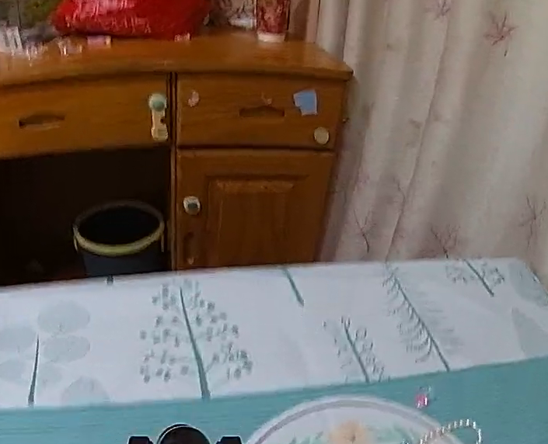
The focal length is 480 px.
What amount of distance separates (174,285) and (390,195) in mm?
543

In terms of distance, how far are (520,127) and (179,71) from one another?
57.5cm

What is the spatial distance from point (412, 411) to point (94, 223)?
107.7 centimetres

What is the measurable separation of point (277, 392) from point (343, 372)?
5.9 centimetres

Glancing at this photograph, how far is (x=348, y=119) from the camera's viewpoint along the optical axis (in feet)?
3.217

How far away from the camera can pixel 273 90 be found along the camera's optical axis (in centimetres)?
90.5

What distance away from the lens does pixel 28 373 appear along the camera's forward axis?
1.021ft

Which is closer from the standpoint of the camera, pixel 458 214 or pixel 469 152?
pixel 469 152

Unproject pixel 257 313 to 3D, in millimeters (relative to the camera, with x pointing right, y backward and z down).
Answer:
(-14, -402, 77)

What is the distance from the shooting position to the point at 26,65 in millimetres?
793

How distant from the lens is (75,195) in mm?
1280

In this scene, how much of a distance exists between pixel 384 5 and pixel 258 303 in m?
0.690

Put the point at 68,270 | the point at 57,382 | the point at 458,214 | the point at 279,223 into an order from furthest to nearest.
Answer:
the point at 68,270
the point at 279,223
the point at 458,214
the point at 57,382

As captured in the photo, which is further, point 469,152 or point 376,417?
point 469,152

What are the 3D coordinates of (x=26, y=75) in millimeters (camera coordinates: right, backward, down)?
(-421, -752, -285)

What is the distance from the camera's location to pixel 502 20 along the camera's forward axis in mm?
569

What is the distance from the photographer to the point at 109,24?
91.3 cm

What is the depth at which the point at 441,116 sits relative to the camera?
0.661 m

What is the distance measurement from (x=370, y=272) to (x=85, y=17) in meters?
0.803

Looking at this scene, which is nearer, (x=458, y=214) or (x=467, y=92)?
(x=467, y=92)

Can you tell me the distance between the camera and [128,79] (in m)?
0.822

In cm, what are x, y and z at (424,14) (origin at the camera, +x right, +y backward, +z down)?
(25.3, -70.1, -34.4)

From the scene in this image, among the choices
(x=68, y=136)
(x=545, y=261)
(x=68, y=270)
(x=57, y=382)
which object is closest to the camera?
(x=57, y=382)
